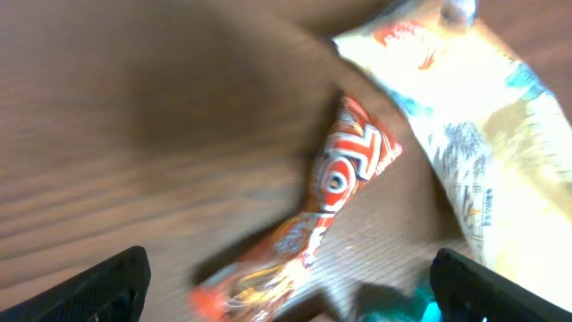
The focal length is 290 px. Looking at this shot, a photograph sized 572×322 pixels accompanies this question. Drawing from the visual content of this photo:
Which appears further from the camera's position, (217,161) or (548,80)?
(548,80)

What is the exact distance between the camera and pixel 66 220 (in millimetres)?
172

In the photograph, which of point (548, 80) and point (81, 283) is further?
point (548, 80)

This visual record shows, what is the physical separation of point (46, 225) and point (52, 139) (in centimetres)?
5.1

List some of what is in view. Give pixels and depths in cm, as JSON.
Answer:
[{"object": "orange wrapper", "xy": [344, 193], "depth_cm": 17.2}]

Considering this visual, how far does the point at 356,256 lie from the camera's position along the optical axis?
0.199 m

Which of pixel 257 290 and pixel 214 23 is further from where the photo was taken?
pixel 214 23

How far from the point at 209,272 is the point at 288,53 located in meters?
0.153

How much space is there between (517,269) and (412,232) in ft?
0.218

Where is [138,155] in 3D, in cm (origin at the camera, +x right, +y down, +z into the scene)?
(-9.3, -0.4, 18.0)

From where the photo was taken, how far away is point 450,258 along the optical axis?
86 mm

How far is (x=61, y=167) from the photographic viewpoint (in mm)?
173

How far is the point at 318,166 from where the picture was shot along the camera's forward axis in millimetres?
181

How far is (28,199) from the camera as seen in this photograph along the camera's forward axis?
0.170 meters

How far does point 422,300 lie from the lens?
0.667 ft

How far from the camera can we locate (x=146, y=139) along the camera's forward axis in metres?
0.181

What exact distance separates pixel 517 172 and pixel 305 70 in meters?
0.134

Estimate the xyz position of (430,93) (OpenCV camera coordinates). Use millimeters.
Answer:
(69, -33, 140)
